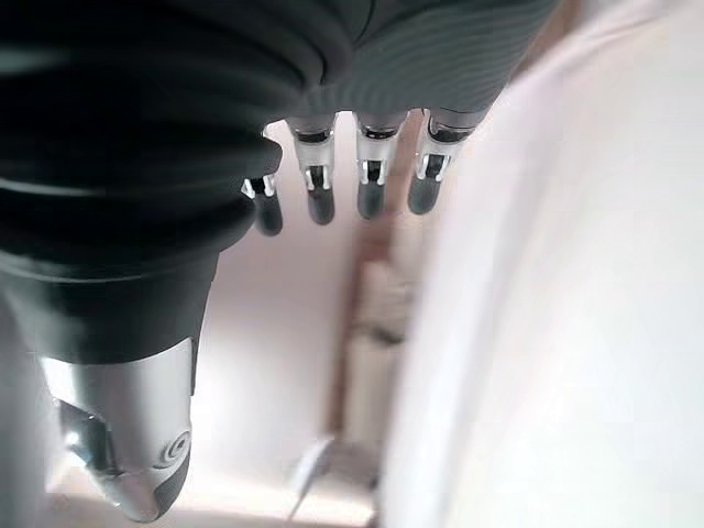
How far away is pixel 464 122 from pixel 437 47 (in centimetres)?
4.4

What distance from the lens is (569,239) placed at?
619 millimetres

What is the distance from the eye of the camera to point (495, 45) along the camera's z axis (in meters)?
0.076

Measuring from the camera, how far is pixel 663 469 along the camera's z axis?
1.281ft

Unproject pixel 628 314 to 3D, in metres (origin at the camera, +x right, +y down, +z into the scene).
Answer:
(0.399, 0.049, 0.476)

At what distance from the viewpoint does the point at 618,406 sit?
464 millimetres

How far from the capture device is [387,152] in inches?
6.12

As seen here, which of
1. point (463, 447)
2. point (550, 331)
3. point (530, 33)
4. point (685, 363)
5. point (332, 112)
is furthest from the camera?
point (463, 447)

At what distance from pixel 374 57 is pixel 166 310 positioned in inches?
2.68

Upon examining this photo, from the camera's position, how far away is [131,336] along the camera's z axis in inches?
1.99

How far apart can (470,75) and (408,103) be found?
0.057 ft

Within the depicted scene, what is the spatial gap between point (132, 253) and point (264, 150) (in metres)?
0.031

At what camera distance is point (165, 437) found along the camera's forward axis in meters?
0.061

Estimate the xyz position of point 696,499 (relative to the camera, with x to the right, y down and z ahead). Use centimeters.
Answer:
(37.3, 22.9, 34.8)

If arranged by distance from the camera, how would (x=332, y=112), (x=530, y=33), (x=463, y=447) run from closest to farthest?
(x=530, y=33), (x=332, y=112), (x=463, y=447)

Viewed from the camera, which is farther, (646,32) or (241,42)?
(646,32)

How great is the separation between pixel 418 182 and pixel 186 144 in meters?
0.137

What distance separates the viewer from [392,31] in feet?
0.227

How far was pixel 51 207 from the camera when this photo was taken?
44 millimetres

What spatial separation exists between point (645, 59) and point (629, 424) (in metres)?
0.542

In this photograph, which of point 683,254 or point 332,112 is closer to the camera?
point 332,112

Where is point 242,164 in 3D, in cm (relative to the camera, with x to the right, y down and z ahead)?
(-1.6, -2.0, 6.0)

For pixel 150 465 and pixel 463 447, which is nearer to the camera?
pixel 150 465
